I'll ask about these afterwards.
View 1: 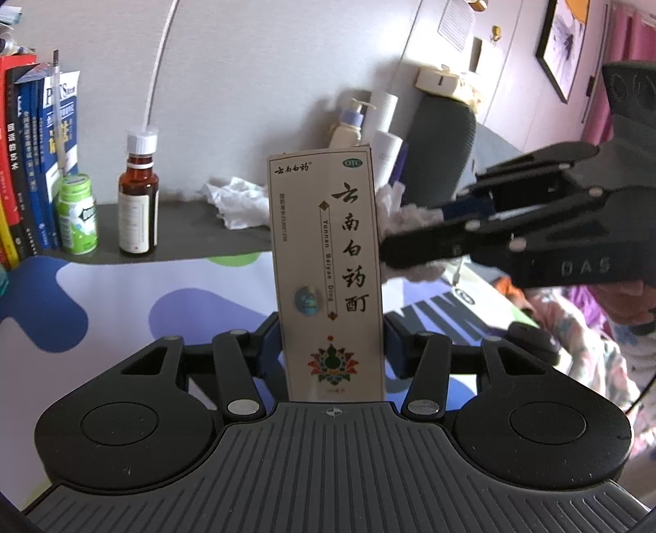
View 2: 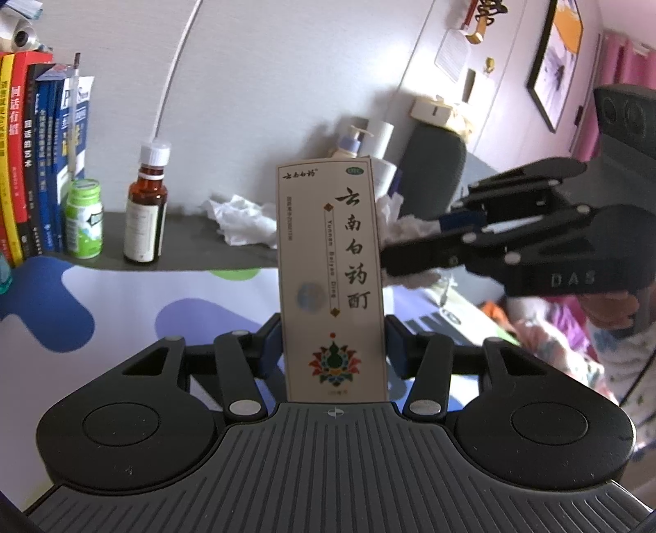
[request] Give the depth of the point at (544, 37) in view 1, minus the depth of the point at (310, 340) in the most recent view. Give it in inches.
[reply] 21.7 in
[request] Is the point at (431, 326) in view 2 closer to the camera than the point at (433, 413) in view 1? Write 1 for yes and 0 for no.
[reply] 0
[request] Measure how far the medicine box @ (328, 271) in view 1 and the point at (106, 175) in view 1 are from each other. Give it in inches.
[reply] 14.6 in
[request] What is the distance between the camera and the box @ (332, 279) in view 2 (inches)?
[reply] 5.8 in
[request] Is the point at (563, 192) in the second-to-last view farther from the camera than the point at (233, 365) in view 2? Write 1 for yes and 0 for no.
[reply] 1
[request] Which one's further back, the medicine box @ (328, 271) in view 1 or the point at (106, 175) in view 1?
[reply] The point at (106, 175) in view 1
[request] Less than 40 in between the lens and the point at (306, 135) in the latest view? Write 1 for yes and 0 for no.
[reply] 1
